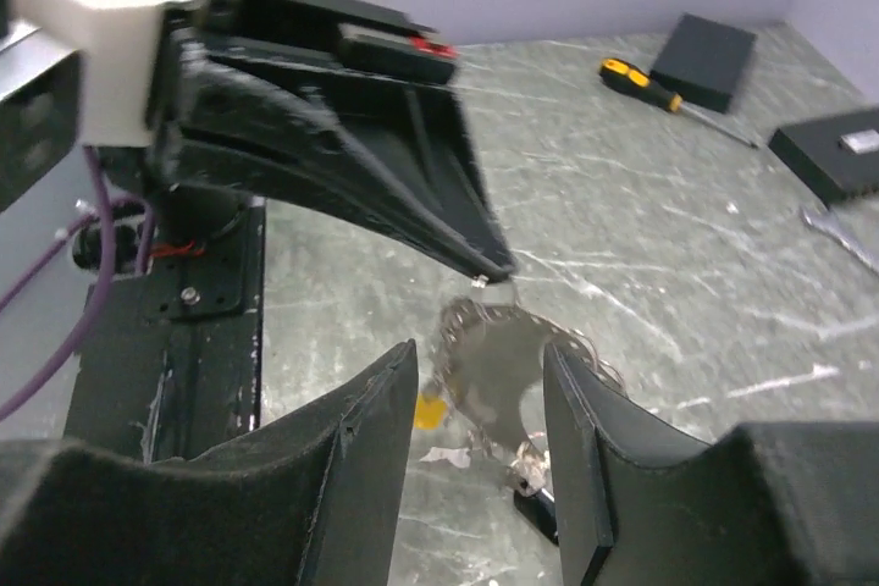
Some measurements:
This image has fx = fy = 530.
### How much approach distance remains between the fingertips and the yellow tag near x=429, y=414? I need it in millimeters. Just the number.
89

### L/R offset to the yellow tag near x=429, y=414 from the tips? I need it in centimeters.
left 4.5

